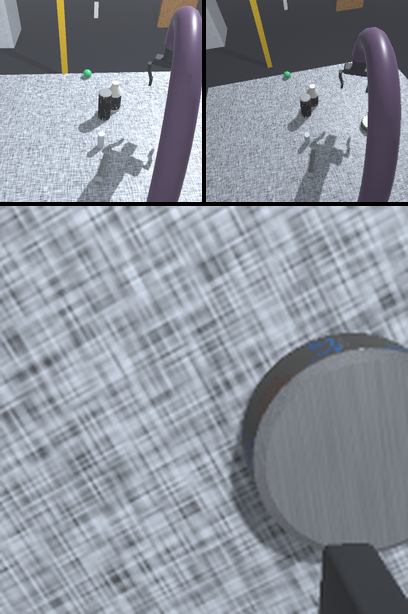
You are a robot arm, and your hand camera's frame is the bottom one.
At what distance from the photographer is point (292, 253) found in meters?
0.326

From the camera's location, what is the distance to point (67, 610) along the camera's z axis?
363mm

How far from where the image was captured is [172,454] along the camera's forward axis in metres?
0.346

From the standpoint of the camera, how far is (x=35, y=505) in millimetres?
345

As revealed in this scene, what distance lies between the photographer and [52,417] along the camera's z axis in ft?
1.097

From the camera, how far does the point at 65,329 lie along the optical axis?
1.062 feet
